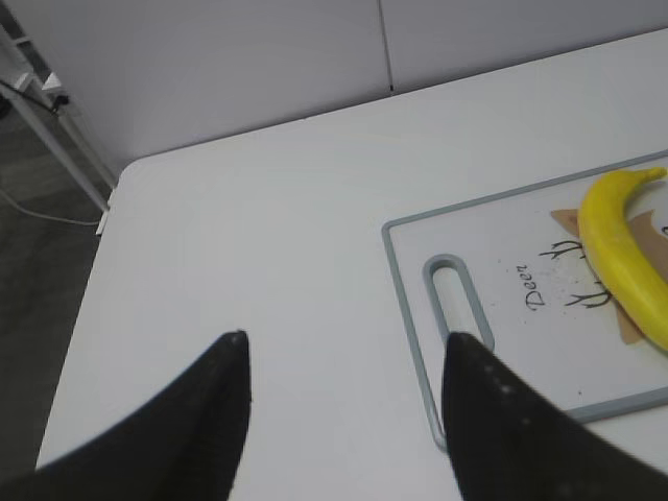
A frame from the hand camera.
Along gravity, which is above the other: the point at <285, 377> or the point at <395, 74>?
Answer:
point at <395, 74>
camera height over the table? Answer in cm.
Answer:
39.4
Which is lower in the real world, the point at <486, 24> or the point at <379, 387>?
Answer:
point at <379, 387>
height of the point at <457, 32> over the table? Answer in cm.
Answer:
5.9
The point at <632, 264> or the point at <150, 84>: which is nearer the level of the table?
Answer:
point at <632, 264>
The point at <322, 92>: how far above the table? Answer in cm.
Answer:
2.7
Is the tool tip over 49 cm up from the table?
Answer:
no
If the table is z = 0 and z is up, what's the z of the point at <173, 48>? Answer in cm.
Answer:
13.2
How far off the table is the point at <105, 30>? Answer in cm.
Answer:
17.2
